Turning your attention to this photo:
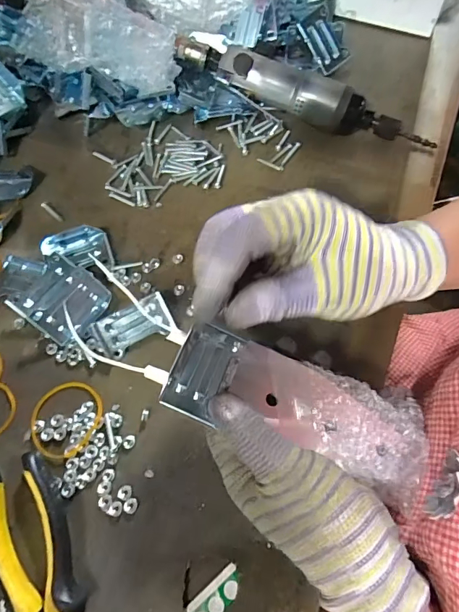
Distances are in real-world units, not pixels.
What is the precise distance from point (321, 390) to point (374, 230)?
10.0 cm

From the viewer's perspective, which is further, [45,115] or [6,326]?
[45,115]

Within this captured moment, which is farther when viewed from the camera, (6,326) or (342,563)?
(6,326)

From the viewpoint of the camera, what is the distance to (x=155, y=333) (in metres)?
0.333

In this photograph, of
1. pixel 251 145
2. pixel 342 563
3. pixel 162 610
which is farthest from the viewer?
pixel 251 145

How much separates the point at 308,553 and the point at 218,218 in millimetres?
185

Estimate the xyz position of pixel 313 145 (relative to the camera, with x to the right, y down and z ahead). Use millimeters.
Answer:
(81, -155, 395)

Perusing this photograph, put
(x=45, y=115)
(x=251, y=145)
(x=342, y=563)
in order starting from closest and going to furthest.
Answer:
(x=342, y=563) < (x=251, y=145) < (x=45, y=115)

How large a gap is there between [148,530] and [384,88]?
17.96 inches

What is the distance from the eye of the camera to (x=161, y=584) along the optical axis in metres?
0.271

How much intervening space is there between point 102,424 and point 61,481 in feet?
0.153

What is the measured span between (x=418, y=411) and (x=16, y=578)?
0.281 metres

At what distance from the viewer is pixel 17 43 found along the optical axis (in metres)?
0.368

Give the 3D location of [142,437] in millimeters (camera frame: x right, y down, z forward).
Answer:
(-64, 97, 305)

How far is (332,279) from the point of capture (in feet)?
0.748

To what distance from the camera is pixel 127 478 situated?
29.5 centimetres

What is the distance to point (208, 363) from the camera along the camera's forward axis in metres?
0.256

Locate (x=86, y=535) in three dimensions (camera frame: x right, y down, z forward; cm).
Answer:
(-9.7, 15.5, 28.3)

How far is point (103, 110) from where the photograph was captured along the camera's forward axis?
0.393 m

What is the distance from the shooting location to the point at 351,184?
1.240ft

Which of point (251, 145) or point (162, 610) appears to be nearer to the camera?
point (162, 610)

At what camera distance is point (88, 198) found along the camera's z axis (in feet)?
1.293

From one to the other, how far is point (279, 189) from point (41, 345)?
0.250 meters
